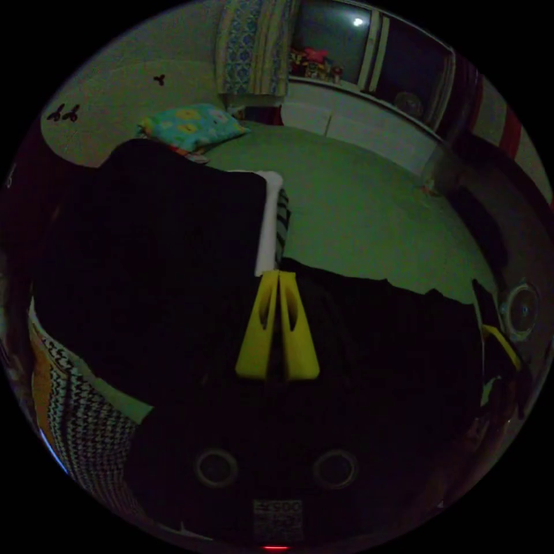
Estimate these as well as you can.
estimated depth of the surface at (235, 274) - 22.9 cm.
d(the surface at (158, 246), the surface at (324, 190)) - 64.9 cm.
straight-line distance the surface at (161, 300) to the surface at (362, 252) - 50.0 cm.
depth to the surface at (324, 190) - 60.8 cm.
